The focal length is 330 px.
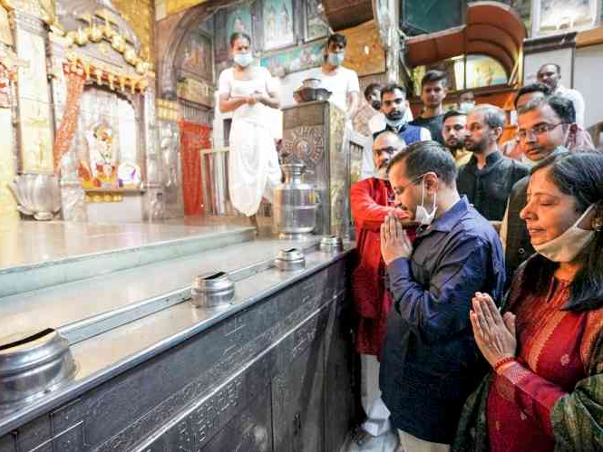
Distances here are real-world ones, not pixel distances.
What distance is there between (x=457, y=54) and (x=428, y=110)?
7.95m

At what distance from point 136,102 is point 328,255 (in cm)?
793

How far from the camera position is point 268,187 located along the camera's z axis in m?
3.81

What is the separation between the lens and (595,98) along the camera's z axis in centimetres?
643

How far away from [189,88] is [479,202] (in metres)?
8.83

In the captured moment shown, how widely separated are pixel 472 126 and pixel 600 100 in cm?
636

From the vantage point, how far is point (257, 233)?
3.49 meters

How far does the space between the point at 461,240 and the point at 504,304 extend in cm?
35

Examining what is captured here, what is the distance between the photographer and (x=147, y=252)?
2.11 meters

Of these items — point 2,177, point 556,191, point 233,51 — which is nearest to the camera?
point 556,191

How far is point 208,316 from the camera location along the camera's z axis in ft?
3.72

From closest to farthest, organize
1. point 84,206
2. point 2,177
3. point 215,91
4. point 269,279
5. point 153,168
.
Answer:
point 269,279
point 2,177
point 84,206
point 153,168
point 215,91

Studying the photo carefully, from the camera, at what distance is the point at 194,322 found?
1.09 metres

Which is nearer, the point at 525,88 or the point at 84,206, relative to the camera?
the point at 525,88

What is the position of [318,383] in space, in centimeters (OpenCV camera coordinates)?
(11, 98, 202)

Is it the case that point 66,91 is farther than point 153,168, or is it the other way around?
point 153,168

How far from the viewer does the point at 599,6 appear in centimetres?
805

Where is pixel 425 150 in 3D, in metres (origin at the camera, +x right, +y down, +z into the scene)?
(0.57, -0.34, 1.48)

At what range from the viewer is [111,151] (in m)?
7.66

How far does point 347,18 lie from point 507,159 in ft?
14.8

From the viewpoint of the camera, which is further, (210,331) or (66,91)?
(66,91)

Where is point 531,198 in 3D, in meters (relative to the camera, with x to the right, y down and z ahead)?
(0.80, -0.09, 1.11)

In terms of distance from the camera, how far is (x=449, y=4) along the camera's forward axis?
9558 mm
